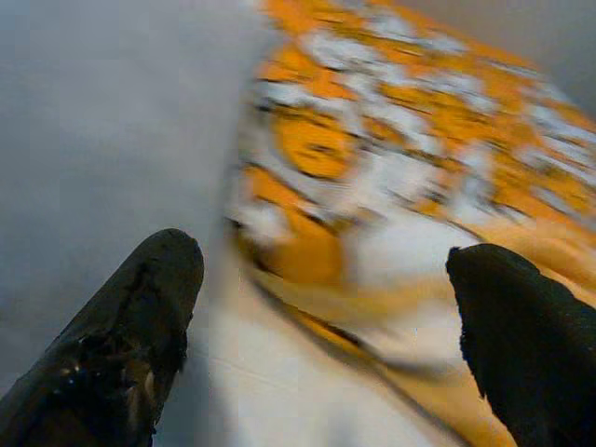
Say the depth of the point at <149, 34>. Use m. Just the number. 0.207
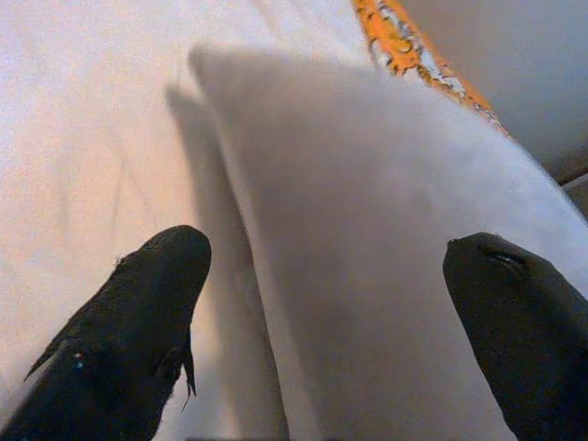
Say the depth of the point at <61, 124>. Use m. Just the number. 0.204
